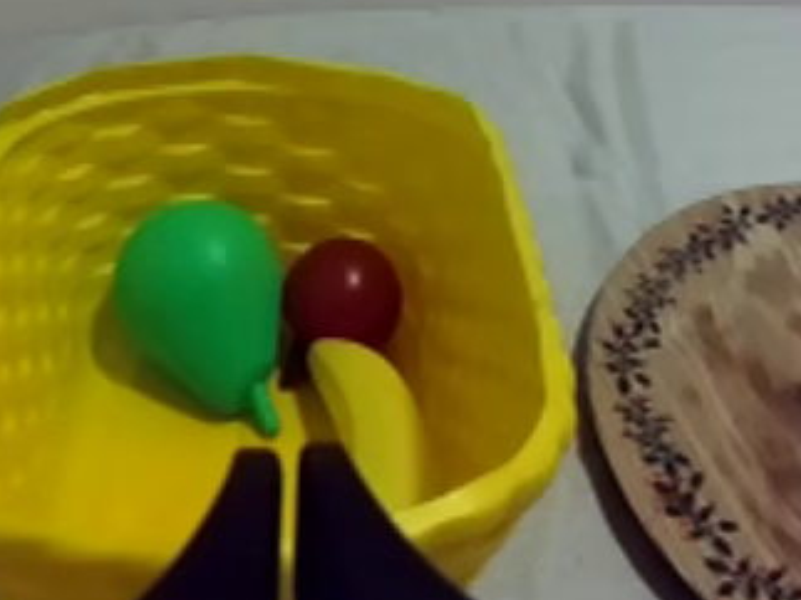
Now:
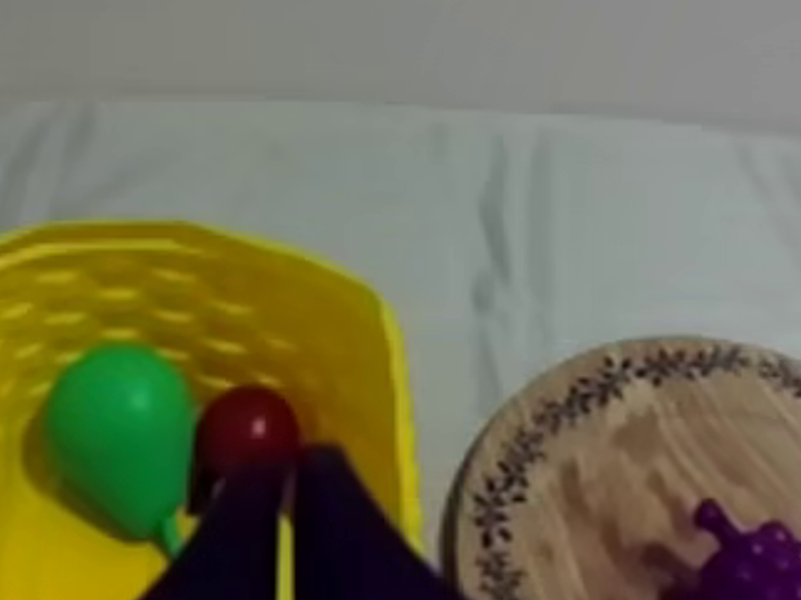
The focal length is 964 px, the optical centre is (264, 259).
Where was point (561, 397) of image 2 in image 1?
[682, 244]
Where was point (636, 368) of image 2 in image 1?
[756, 214]
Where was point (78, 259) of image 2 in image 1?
[137, 108]
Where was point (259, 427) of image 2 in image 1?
[353, 278]
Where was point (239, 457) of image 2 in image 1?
[333, 313]
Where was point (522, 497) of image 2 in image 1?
[655, 342]
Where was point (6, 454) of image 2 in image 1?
[72, 339]
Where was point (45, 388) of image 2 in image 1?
[113, 264]
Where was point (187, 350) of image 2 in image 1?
[266, 211]
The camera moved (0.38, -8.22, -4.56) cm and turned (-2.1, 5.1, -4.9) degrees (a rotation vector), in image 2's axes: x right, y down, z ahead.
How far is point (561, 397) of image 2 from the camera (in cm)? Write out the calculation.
In image 1: (682, 244)
Lens distortion: too large to triangulate
Depth ≈ 50.2 cm
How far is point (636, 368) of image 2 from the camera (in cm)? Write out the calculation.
In image 1: (756, 214)
Lens distortion: too large to triangulate
Depth ≈ 52.3 cm
